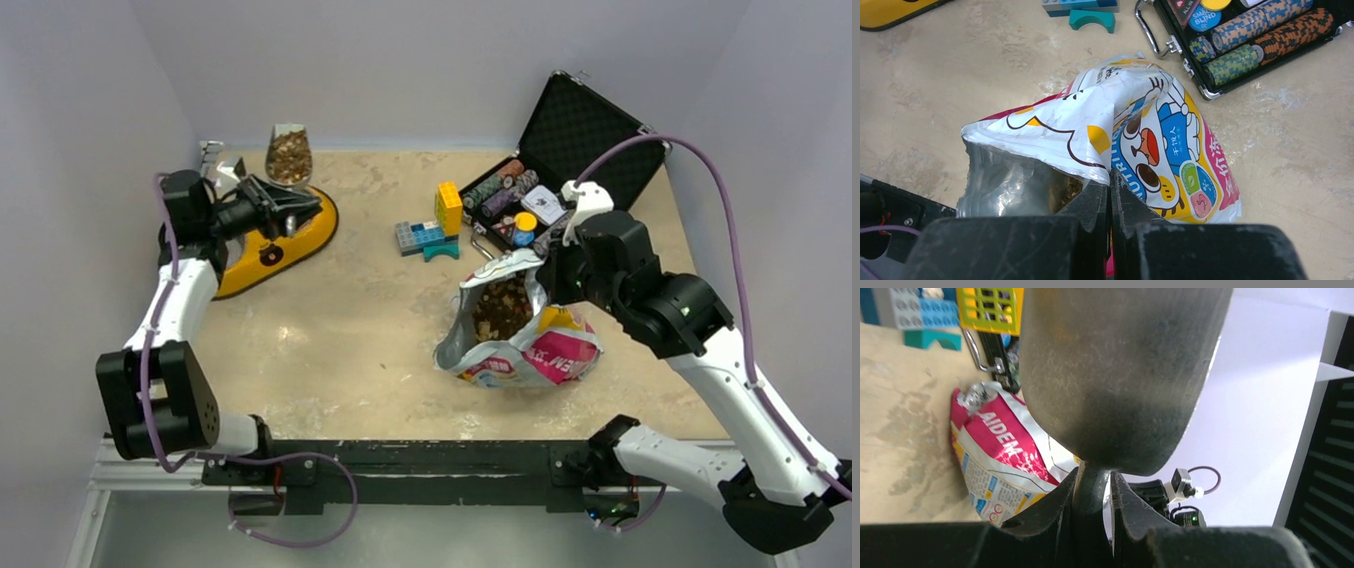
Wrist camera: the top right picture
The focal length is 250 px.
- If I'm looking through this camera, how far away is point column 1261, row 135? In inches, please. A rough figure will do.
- 16 inches.
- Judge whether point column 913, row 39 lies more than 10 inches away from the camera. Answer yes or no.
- Yes.
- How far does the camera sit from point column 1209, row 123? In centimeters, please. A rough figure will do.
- 41 centimeters.
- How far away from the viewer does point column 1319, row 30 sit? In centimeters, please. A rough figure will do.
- 35 centimeters.
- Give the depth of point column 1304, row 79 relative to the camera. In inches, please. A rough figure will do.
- 15 inches.
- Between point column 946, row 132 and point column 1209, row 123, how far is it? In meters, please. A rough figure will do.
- 0.48 meters.
